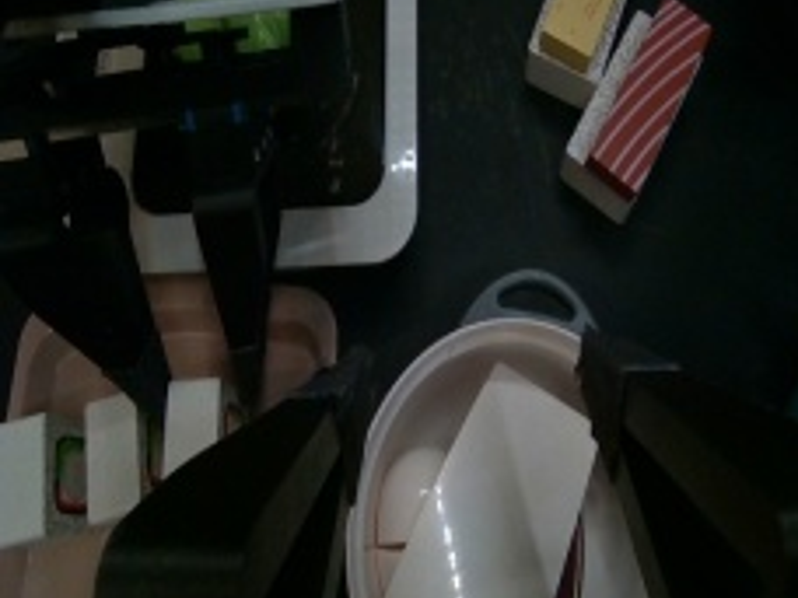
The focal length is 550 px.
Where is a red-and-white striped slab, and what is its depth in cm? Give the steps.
Pixel: (652, 92)
Endpoints: (621, 84), (678, 111)
Size in the image = √((678 − 621)² + (111 − 84)²) = 63 px
Physical size ≈ 2.8 cm
Distance = focal length × physical size ÷ size in the image = 550 × 2.8 ÷ 63 = 24.4 cm
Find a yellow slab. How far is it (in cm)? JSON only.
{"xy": [575, 26], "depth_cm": 26.4}
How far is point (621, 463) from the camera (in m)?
0.12
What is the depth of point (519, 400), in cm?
21.6
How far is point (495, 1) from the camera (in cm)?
30.7
